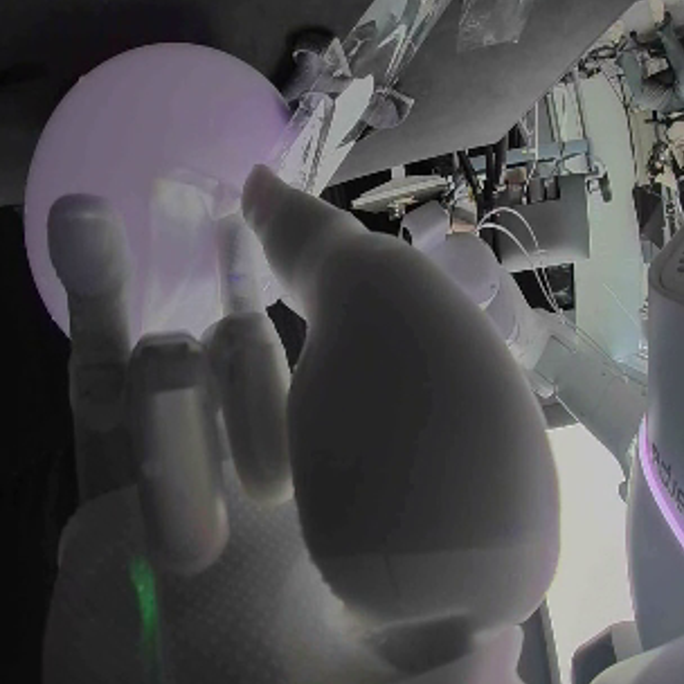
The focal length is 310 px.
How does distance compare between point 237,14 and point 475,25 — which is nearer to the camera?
point 237,14

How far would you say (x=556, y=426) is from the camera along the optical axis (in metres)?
2.08

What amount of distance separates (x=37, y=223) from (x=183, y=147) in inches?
3.18

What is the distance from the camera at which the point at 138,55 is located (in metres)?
0.09

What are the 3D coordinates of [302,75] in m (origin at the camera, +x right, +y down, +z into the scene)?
(-0.025, -0.150, 0.178)

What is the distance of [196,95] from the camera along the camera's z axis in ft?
0.33

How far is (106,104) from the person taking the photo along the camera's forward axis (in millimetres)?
88

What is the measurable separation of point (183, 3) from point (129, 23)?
3.2 centimetres

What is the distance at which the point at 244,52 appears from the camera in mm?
157

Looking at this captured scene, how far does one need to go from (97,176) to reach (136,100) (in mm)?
32

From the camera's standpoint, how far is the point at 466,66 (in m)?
0.24

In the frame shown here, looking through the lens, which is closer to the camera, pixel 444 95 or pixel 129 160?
pixel 129 160

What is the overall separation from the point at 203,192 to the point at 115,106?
0.05 meters

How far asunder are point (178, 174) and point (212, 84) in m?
0.04

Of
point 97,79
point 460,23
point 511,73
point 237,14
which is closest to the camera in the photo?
point 97,79

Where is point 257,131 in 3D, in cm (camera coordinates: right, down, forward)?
(-3.6, -7.5, 11.7)

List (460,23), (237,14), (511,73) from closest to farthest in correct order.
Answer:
(237,14), (460,23), (511,73)

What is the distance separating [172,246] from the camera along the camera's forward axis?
0.368 ft

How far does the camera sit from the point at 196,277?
0.12 metres

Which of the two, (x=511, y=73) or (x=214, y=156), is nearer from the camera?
(x=214, y=156)

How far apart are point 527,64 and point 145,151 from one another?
365 mm

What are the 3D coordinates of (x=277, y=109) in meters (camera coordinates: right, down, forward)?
(-0.029, -0.089, 0.124)

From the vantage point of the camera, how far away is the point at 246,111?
113 millimetres
